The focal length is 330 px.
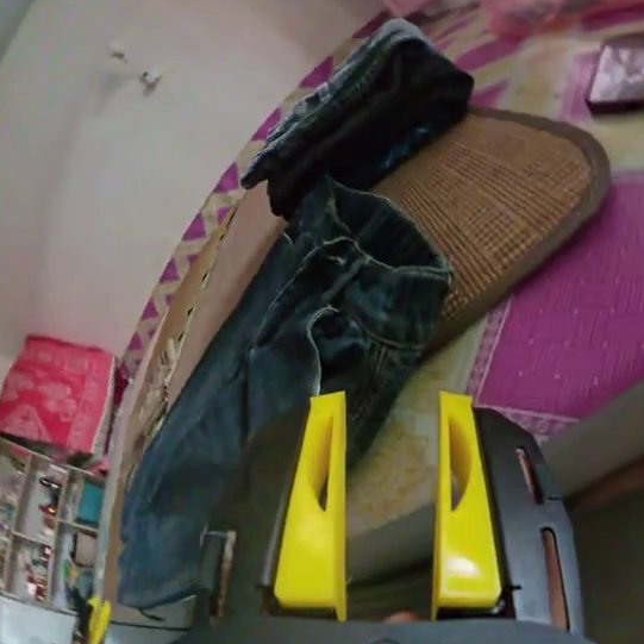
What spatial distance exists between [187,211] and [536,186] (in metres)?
2.315

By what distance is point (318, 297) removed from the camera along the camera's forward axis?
36.4 cm

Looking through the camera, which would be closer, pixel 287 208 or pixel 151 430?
pixel 287 208

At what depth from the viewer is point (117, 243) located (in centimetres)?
224.6

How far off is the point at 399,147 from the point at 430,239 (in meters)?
0.227

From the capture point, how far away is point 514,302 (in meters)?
0.215

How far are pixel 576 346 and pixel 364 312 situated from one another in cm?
17.1

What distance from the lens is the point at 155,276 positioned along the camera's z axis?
2435 mm

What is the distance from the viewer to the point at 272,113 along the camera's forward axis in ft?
6.149

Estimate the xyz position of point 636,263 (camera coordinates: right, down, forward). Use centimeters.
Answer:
(19.0, -4.9, 15.1)

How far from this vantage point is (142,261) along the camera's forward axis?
235.2 cm

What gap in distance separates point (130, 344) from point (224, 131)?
73.49 inches

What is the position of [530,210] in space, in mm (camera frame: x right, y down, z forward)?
(162, -99, 235)

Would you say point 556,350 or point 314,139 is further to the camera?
point 314,139

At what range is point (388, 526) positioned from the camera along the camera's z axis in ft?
0.690

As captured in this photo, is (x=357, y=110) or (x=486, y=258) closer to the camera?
(x=486, y=258)

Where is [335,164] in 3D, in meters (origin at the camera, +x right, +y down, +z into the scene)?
(0.012, -0.247, 0.513)

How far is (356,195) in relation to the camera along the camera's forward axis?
0.406 meters

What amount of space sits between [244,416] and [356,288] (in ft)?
0.712

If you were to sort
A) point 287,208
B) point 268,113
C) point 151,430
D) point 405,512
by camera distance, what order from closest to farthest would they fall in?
point 405,512 < point 287,208 < point 151,430 < point 268,113

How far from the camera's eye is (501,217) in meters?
0.258

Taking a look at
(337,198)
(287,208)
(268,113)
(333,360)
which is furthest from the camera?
(268,113)

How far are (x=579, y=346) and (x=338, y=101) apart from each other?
0.475m
